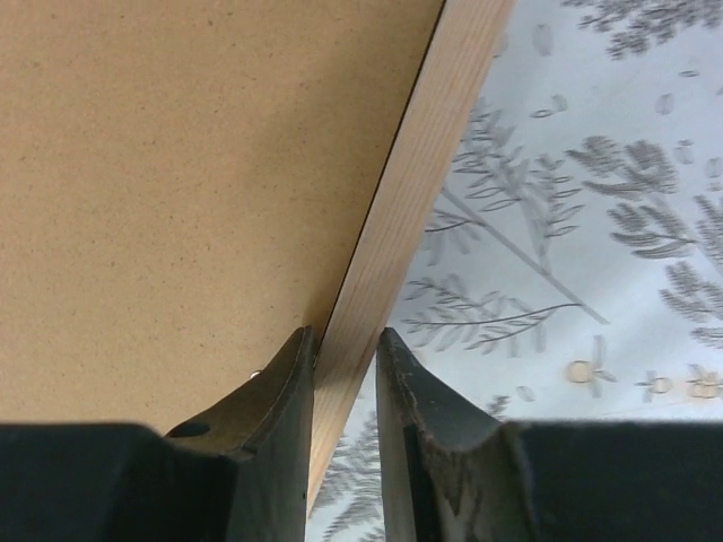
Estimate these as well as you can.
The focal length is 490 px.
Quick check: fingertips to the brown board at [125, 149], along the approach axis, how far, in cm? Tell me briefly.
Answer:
3.9 cm more.
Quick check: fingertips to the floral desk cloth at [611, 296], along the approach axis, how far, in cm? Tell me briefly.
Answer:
1.3 cm more.
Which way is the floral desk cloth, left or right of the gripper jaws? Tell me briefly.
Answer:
I'd say right.
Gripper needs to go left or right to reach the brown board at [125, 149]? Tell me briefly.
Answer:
The answer is left.
